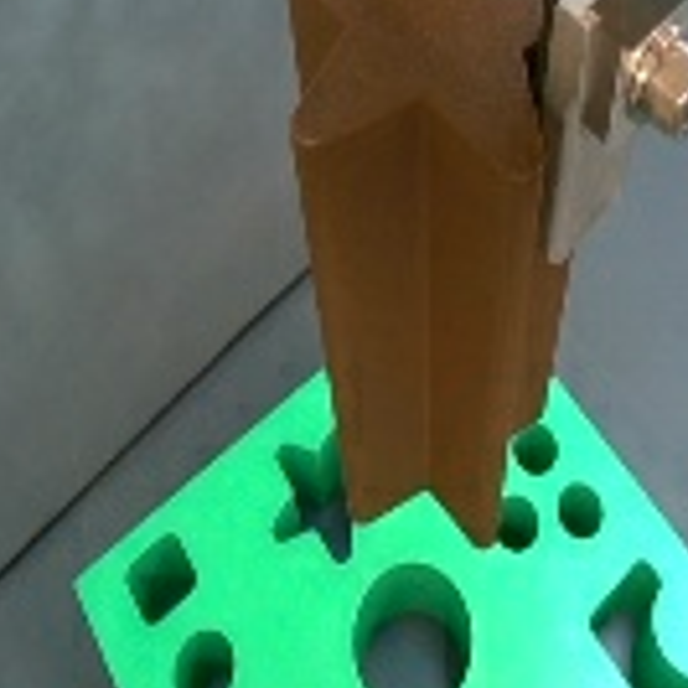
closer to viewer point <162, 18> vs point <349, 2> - point <349, 2>
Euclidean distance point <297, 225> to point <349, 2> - 38 centimetres
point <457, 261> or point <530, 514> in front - point <457, 261>
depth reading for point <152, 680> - 37 centimetres
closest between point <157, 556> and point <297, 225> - point <157, 556>
